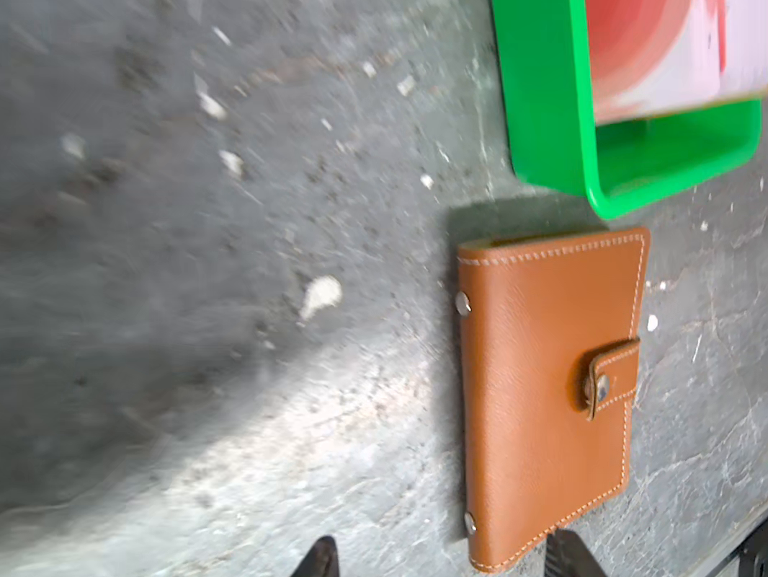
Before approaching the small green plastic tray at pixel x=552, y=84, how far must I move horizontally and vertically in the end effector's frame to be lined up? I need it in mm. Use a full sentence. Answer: The sideways and vertical offset from the gripper's axis to the small green plastic tray at pixel x=552, y=84 is 30 millimeters right and 76 millimeters up.
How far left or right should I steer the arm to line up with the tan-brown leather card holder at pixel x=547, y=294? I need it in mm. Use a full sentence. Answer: Seen from the wrist camera, the tan-brown leather card holder at pixel x=547, y=294 is offset from the fingertips by 34 millimeters right.
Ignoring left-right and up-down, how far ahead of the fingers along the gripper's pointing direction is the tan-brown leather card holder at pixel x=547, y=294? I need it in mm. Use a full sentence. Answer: In the pointing direction, the distance still to close between the jaws and the tan-brown leather card holder at pixel x=547, y=294 is 77 millimeters.
